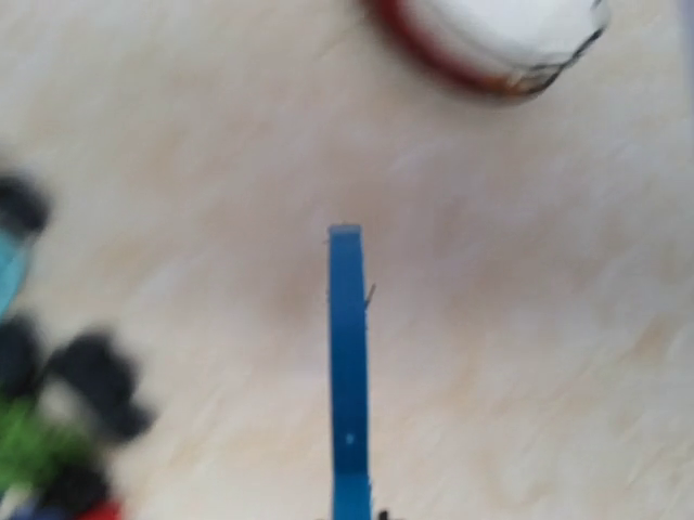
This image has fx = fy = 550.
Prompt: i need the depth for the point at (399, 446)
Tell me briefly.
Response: Maybe 27.8 centimetres.

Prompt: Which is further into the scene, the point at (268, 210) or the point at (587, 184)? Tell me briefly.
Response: The more distant is the point at (587, 184).

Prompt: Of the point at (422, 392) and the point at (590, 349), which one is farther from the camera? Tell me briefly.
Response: The point at (590, 349) lies farther out.

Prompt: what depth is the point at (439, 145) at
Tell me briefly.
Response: The depth is 31.4 centimetres.

